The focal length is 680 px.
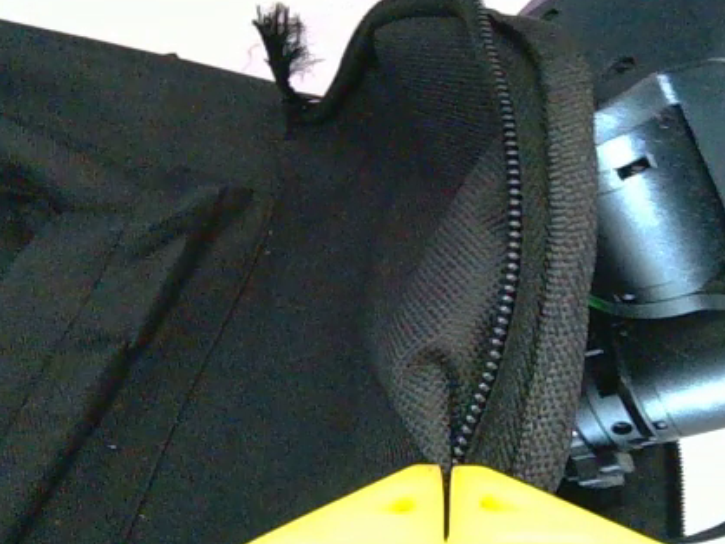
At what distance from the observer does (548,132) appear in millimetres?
111

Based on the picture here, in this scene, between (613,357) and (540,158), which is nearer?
(540,158)

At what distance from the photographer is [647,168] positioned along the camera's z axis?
117mm

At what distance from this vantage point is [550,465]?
0.10 m

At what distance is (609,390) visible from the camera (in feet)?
0.55

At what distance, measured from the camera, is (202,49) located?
0.40 metres

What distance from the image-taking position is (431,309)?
114mm

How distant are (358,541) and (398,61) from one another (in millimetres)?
110

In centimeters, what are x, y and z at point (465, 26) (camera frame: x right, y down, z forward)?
(2.1, -4.9, 13.3)

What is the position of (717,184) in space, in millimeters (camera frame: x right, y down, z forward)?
(63, -16, 115)

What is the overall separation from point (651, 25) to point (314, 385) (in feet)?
0.50

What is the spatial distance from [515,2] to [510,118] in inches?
14.95

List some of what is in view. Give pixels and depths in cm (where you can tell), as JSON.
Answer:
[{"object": "zip", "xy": [512, 217], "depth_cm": 11.1}, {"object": "frayed tuft", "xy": [281, 35]}, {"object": "student bag", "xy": [144, 356]}]

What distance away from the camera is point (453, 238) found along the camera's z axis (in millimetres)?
118

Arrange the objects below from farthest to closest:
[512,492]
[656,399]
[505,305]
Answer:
[656,399]
[505,305]
[512,492]

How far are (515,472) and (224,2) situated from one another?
393 mm

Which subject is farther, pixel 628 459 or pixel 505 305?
pixel 628 459

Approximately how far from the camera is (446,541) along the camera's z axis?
0.235ft
